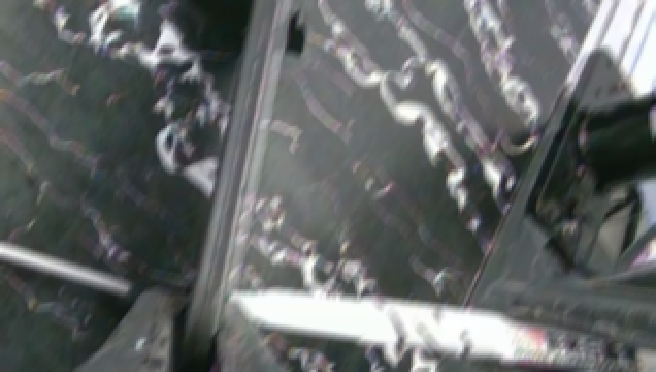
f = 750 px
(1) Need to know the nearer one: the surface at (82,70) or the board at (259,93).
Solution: The board at (259,93).
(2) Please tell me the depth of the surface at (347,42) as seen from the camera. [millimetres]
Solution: 458 mm.
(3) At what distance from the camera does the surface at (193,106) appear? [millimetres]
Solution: 367 mm.
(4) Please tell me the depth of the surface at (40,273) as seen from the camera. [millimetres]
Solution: 294 mm.
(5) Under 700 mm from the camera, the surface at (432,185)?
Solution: Yep.
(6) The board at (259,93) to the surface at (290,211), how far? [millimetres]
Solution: 263 mm.
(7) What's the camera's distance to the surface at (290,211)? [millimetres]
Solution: 397 mm.
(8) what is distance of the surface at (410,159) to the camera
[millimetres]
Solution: 475 mm.
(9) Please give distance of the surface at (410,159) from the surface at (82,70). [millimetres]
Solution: 219 mm.
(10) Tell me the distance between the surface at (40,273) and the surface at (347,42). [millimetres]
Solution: 240 mm.
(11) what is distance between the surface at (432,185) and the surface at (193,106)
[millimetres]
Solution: 179 mm.
